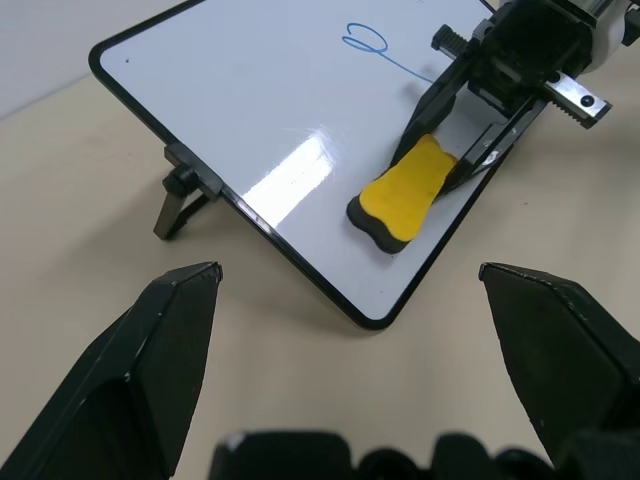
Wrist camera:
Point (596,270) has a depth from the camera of 20.1 cm.
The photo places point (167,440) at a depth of 6.8 cm.
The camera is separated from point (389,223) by 19.4 cm.
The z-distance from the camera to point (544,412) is 7.5 cm.
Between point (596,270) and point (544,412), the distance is 16.1 cm.
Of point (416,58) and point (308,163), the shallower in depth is point (308,163).
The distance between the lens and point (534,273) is 8.5 cm.
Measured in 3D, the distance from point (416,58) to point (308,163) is 12.3 cm.
